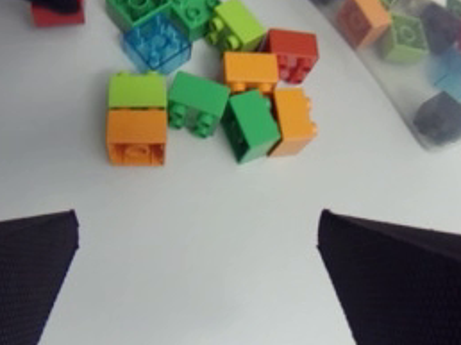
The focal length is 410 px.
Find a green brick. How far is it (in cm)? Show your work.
Position in the image: (197, 95)
Endpoints: (168, 95), (222, 114)
Apparent size = √((222 - 168)² + (114 - 95)²) = 57 px
Actual size ≈ 3.1 cm
Distance from the camera = focal length × actual size / apparent size = 410 × 3.1 / 57 = 22.3 cm
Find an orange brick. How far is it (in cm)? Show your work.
Position in the image: (134, 127)
Endpoints: (108, 137), (165, 137)
Apparent size = 165 - 108 = 57 px
Actual size ≈ 3.0 cm
Distance from the camera = focal length × actual size / apparent size = 410 × 3.0 / 57 = 21.6 cm
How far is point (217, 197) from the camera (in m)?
0.234
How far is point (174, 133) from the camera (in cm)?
24.6
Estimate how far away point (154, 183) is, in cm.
23.3
